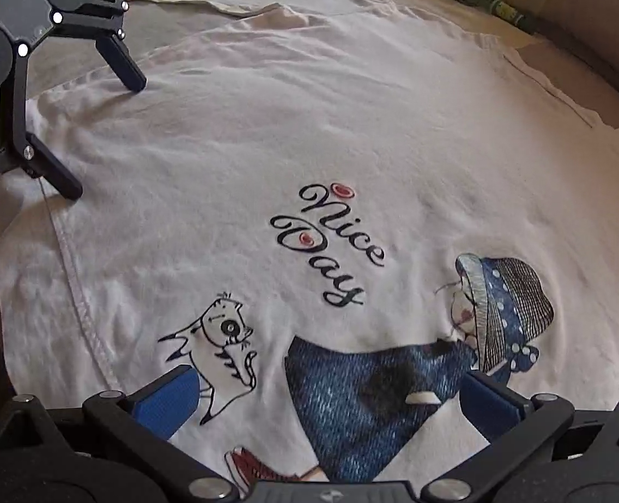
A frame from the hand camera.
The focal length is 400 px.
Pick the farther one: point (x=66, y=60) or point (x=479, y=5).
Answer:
point (x=479, y=5)
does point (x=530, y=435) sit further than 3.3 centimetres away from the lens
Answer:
yes
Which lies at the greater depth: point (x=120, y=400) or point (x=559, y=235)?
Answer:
point (x=559, y=235)
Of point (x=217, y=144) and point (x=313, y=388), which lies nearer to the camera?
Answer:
point (x=313, y=388)
